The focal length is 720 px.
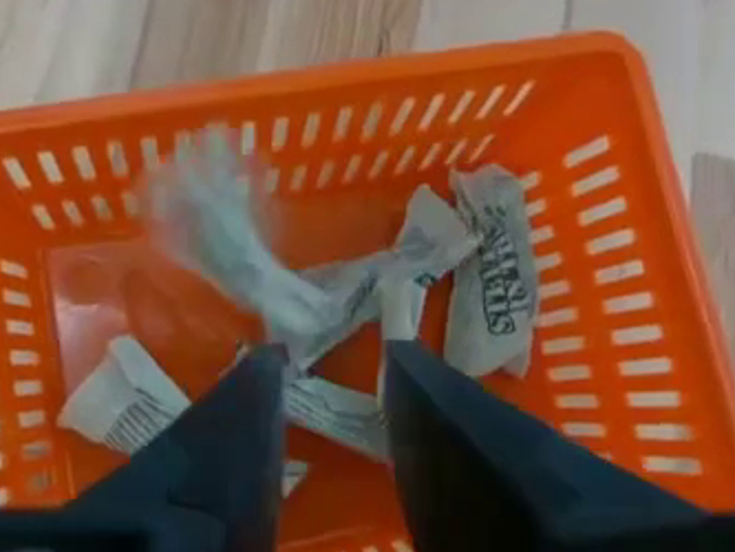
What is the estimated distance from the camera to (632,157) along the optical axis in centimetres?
15.6

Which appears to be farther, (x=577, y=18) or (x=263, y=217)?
(x=577, y=18)

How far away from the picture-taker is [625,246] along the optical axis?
0.531 ft

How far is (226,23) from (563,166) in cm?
9.9

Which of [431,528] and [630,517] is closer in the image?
[630,517]

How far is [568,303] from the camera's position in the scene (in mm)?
182

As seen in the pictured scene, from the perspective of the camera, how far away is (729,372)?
0.482 ft

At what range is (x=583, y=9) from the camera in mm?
221

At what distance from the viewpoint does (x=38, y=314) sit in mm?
167

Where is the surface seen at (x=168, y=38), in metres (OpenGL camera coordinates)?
(-0.055, 0.066, -0.191)

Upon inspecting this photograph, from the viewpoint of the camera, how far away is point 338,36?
0.202 meters

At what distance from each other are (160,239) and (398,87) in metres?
0.072

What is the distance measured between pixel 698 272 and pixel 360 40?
0.357 ft

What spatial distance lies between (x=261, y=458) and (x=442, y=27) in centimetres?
17.0

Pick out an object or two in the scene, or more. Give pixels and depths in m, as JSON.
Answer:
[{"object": "orange bin", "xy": [272, 91], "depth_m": 0.137}]

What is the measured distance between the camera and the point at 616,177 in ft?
0.526

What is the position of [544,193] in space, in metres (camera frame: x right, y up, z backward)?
(0.043, 0.021, -0.183)

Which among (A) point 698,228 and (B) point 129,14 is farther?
(A) point 698,228
